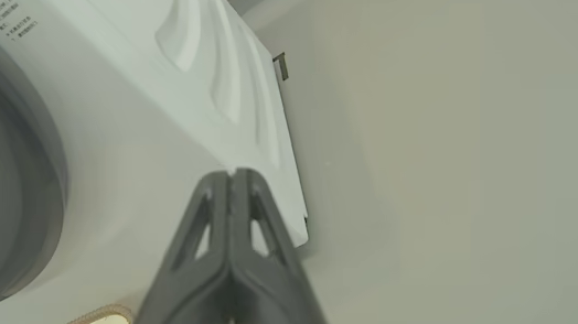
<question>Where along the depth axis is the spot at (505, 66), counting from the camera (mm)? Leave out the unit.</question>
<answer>707</answer>
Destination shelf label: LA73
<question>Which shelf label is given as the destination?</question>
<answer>The destination shelf label is LA73.</answer>
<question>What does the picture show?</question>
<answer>A grey gripper points toward a white appliance with a round dark grey part, beside a plain pale surface.</answer>
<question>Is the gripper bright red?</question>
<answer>No, it's grey.</answer>
